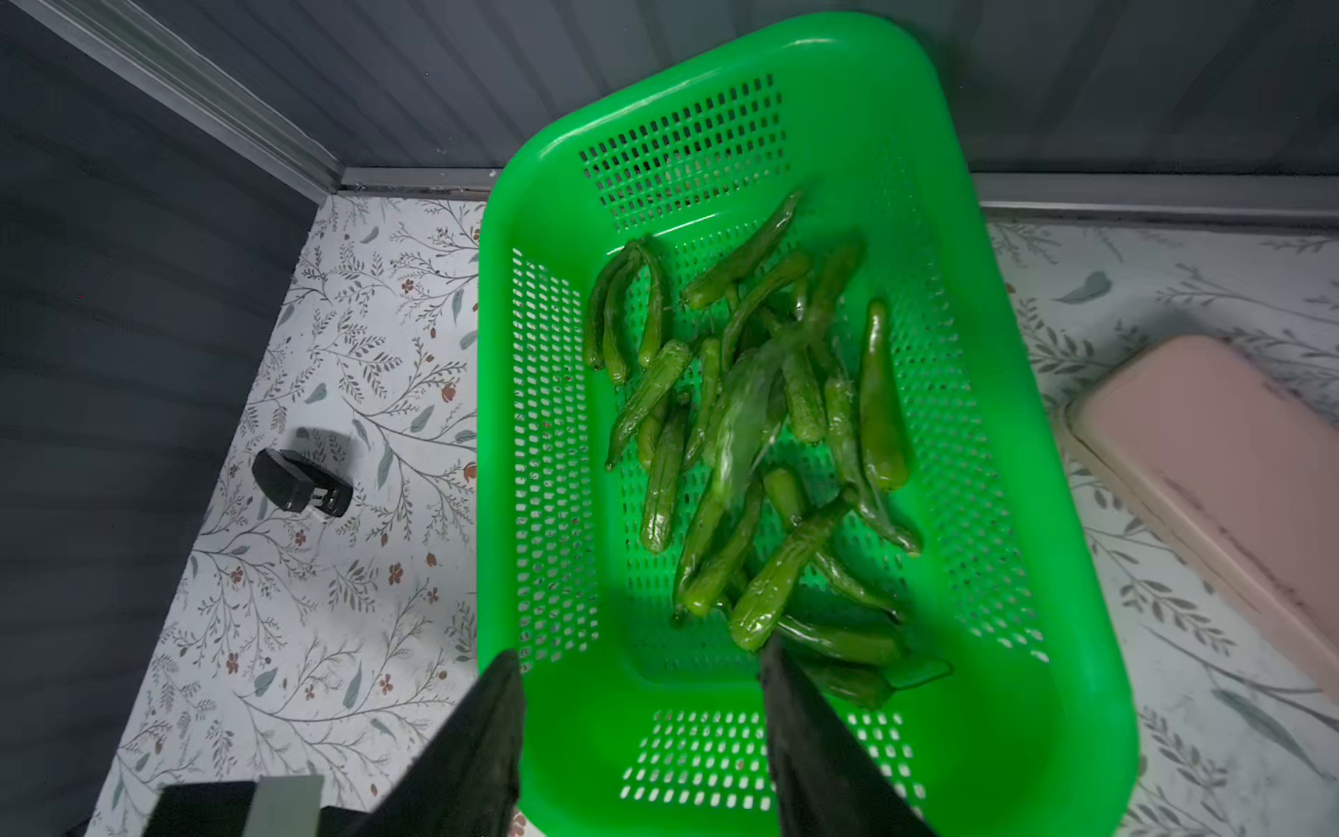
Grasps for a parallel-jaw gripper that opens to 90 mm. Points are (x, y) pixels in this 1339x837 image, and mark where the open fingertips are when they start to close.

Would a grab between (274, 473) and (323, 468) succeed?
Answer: No

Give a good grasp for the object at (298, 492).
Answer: [[304, 435], [304, 531]]

